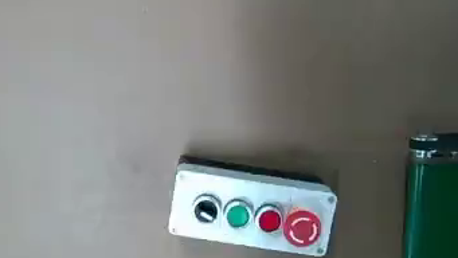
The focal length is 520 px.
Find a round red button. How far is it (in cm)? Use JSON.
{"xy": [301, 231], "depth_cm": 52.8}
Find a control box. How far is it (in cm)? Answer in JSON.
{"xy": [226, 202], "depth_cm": 54.5}
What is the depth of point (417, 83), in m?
0.591
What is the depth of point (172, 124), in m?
0.602
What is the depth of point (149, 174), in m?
0.612
